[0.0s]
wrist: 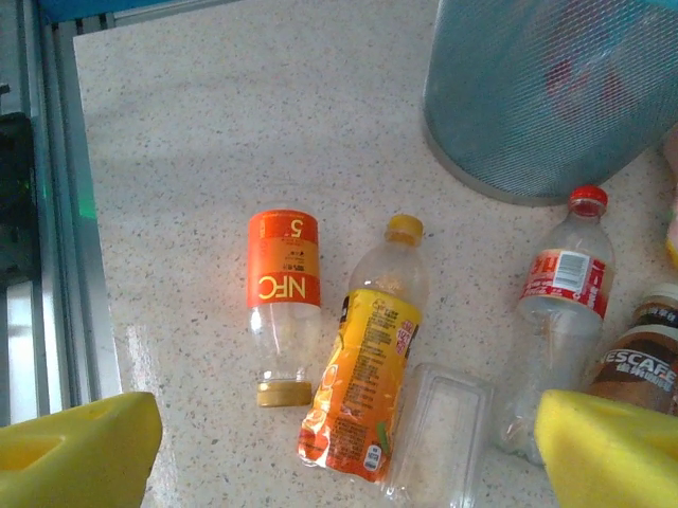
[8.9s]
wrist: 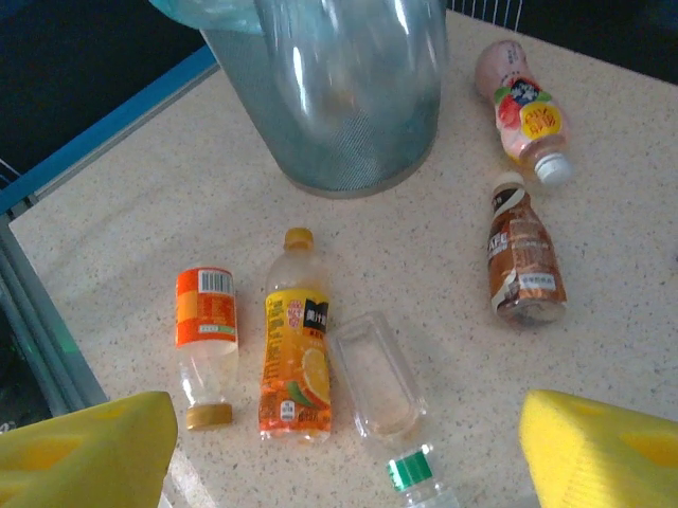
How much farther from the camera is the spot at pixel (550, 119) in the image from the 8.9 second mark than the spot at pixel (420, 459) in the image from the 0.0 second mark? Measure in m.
0.149 m
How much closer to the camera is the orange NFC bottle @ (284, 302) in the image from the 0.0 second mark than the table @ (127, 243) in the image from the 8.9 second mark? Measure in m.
0.225 m
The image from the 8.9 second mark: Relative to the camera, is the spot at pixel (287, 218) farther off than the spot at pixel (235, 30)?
yep
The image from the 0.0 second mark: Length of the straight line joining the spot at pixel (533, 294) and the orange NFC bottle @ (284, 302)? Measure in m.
0.192 m
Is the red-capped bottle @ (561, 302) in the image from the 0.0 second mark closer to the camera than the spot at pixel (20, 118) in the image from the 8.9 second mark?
yep
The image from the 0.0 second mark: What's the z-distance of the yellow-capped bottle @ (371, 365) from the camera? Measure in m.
0.283 m
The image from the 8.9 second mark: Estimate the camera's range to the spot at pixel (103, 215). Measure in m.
0.564 m
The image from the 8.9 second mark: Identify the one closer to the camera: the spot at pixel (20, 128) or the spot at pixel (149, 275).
the spot at pixel (149, 275)
